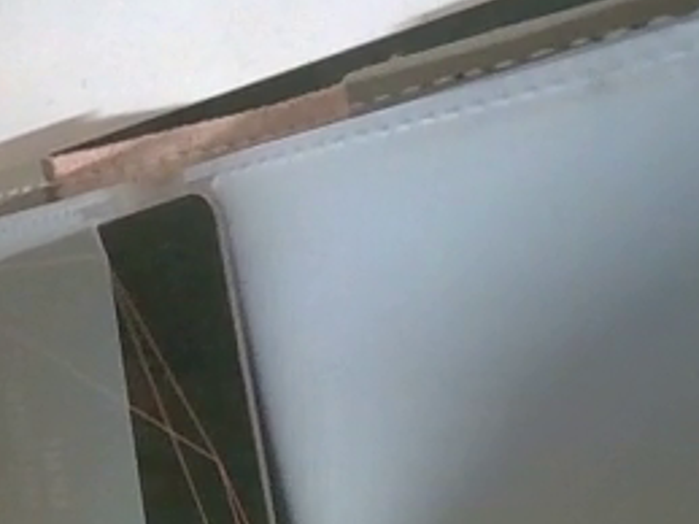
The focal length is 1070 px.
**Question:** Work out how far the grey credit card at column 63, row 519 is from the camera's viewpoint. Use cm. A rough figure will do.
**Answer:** The grey credit card at column 63, row 519 sits about 12cm away.

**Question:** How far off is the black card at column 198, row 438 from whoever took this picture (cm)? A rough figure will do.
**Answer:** Somewhere near 10cm.

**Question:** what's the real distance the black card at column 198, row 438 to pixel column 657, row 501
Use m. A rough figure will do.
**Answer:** That's roughly 0.05m.

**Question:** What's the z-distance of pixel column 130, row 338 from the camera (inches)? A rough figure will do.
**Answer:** Around 4in.

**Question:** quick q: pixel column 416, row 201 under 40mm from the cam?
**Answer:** No.

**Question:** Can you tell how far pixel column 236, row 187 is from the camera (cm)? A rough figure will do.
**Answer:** It's 10cm away.

